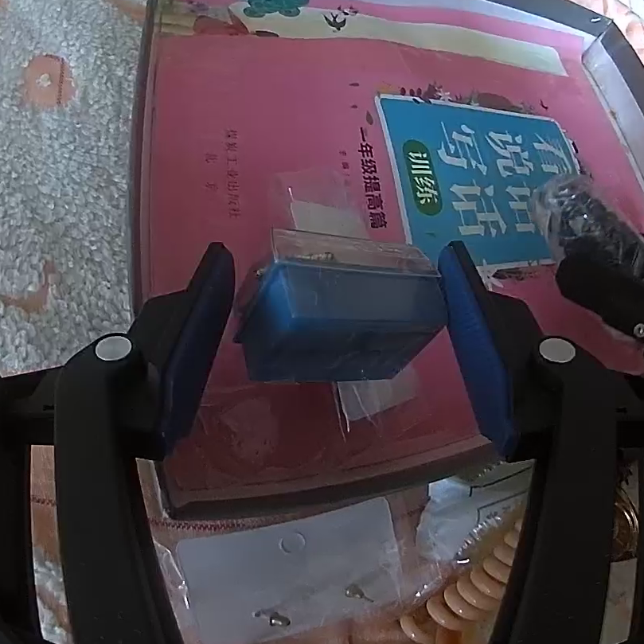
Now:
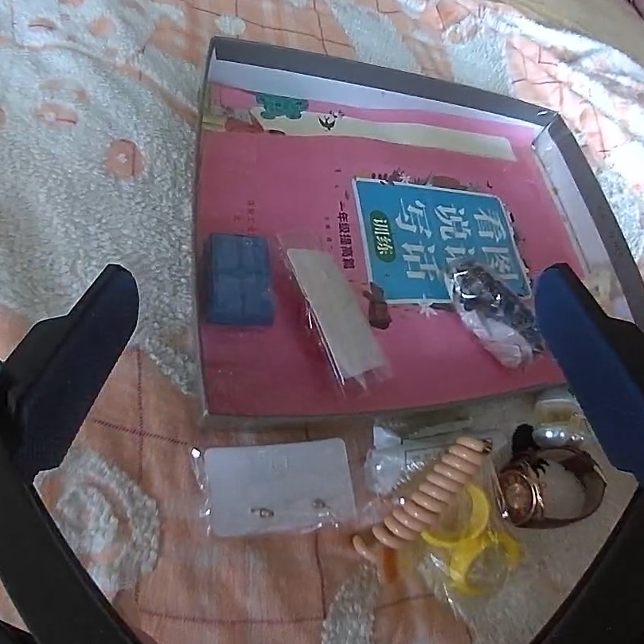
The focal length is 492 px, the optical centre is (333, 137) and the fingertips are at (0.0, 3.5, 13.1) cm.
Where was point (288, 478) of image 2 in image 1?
[306, 564]
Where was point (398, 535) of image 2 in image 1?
[462, 615]
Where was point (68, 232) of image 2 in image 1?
out of view
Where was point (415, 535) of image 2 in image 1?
[483, 615]
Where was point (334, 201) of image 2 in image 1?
[352, 127]
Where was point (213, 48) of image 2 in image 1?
out of view
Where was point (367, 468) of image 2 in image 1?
[421, 533]
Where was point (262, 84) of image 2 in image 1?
out of view
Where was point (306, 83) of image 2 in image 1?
out of view
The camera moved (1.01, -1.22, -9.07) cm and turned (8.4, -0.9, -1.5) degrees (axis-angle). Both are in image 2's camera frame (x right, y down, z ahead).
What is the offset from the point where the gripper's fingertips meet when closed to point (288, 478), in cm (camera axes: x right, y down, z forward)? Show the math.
Match in image 1: (306, 564)
Lens distortion: too large to triangulate
Estimated depth ~ 16.9 cm
Right of the camera ~ -1.9 cm
Down from the camera ~ 14.3 cm
Offset = (right, down, depth) - fingertips = (-1.9, 14.3, 16.9) - (0.0, 3.5, 13.1) = (-1.9, 10.8, 3.8) cm
Between the fingers? no
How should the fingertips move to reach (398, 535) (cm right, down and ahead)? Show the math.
Match in image 1: (462, 615)
Lens distortion: too large to triangulate
Estimated depth ~ 15.8 cm
Right of the camera ~ 2.8 cm
Down from the camera ~ 17.1 cm
Offset = (right, down, depth) - fingertips = (2.8, 17.1, 15.8) - (0.0, 3.5, 13.1) = (2.8, 13.6, 2.7) cm
Between the fingers? no
